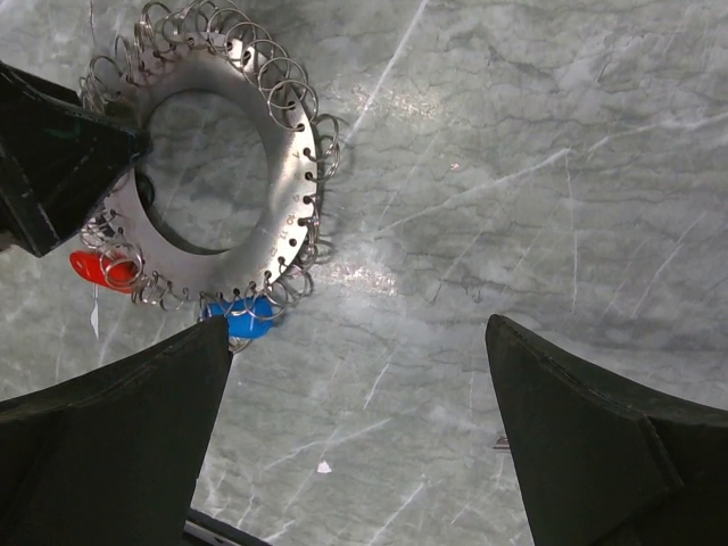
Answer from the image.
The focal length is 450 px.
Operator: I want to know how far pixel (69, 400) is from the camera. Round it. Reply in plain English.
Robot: From where the picture was taken, pixel (69, 400) is about 8 centimetres away.
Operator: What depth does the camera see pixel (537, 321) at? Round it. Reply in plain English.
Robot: From the viewpoint of this photo, pixel (537, 321) is 20 centimetres away.
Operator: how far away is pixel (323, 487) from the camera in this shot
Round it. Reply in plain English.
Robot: Looking through the camera, pixel (323, 487) is about 26 centimetres away.
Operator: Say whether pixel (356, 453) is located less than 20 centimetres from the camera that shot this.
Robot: no
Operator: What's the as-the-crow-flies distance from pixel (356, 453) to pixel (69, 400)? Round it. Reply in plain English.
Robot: Measured in 3D, the distance from pixel (356, 453) to pixel (69, 400) is 19 centimetres.
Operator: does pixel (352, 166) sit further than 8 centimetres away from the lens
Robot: yes
